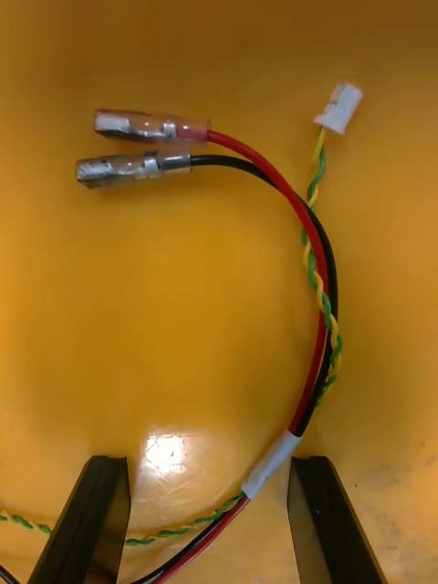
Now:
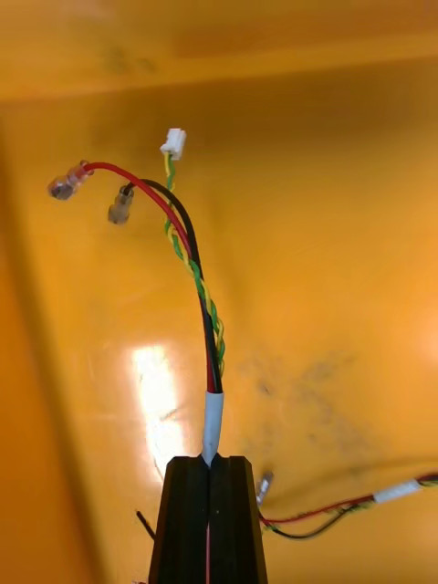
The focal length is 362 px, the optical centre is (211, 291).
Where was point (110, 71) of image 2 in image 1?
out of view
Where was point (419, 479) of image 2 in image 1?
out of view
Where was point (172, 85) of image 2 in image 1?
out of view
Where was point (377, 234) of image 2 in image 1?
out of view
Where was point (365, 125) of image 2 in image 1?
out of view
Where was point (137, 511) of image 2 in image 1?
out of view
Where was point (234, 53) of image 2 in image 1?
out of view
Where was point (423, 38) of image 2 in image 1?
out of view
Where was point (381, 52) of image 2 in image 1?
out of view
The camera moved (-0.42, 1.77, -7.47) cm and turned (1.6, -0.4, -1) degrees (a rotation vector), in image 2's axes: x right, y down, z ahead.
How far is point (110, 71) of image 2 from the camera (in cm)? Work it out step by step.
Match in image 1: out of view, so can't triangulate
Depth by eye ≈ 14.1 cm
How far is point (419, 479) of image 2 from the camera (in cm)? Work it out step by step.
Match in image 1: out of view, so can't triangulate
Depth by eye ≈ 18.3 cm
